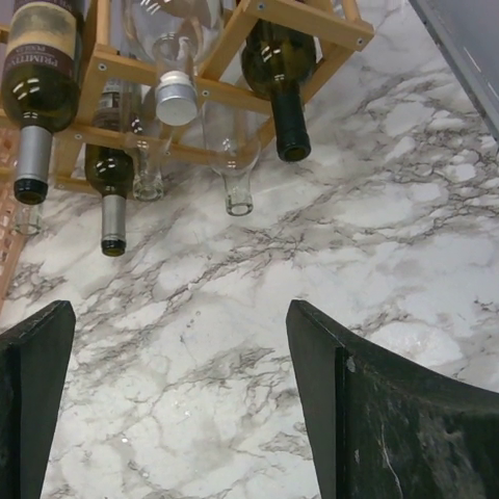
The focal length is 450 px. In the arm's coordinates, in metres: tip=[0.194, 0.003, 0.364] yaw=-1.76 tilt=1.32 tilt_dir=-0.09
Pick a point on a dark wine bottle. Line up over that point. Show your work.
Dark wine bottle: at (279, 54)
Spot straight below the gripper: (323, 408)
Offset right in the picture: about 0.017 m (measured parallel to the ground, though from here the point appears left of the landing spot)
Offset up in the picture: about 0.298 m
Picture right, in the arm's axes = (cos(yaw), sin(yaw)) = (cos(-1.76), sin(-1.76)) = (-0.188, -0.982)
Picture up, in the arm's axes = (-sin(yaw), cos(yaw)) = (0.982, -0.188)
Move = offset right * picture right + offset up * picture up = 0.017 * (-0.188, -0.982) + 0.298 * (0.982, -0.188) = (0.289, -0.073) m
Target = tip + move = (0.194, 0.003) + (0.289, -0.073) = (0.483, -0.070) m
Distance to move = sqrt(0.289^2 + (-0.073)^2) = 0.298 m
Lined up to begin with (within 0.02 m)? 0.298 >= 0.02, so no
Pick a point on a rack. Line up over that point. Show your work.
Rack: at (343, 33)
Spot straight below the gripper: (323, 408)
Offset right in the picture: about 0.076 m
Offset up in the picture: about 0.297 m
Picture right, in the arm's axes = (cos(yaw), sin(yaw)) = (cos(-1.76), sin(-1.76)) = (-0.188, -0.982)
Picture up, in the arm's axes = (-sin(yaw), cos(yaw)) = (0.982, -0.188)
Move = offset right * picture right + offset up * picture up = 0.076 * (-0.188, -0.982) + 0.297 * (0.982, -0.188) = (0.277, -0.130) m
Target = tip + move = (0.194, 0.003) + (0.277, -0.130) = (0.471, -0.127) m
Distance to move = sqrt(0.277^2 + (-0.130)^2) = 0.306 m
Lined up to begin with (within 0.02 m)? 0.306 >= 0.02, so no
